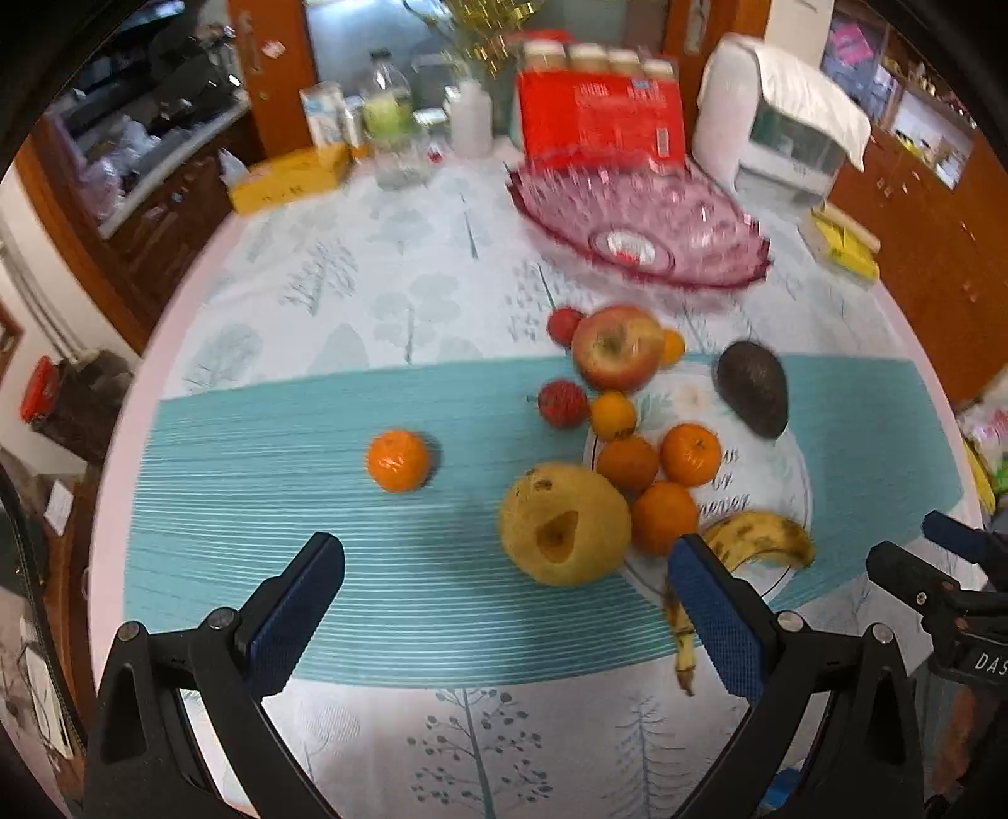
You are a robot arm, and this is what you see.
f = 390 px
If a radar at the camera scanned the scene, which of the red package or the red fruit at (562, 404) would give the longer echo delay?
the red package
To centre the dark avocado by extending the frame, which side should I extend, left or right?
right
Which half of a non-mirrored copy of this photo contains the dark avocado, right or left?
right
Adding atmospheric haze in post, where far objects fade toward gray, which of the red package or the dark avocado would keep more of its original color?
the dark avocado
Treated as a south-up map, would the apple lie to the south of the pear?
yes
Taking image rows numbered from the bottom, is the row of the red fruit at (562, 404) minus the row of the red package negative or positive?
negative
